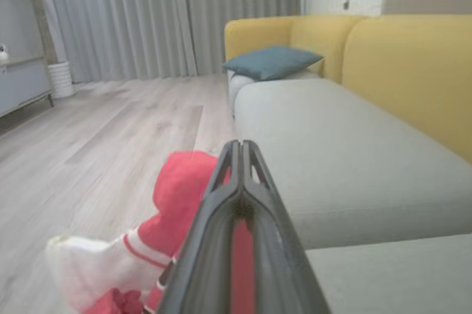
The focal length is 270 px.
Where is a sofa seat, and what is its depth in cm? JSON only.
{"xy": [376, 186], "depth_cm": 58.7}
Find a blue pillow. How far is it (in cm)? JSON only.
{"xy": [274, 62], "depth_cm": 163.8}
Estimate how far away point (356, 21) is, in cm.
149.3
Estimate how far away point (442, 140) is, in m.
0.807
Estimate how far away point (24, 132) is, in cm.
201.5
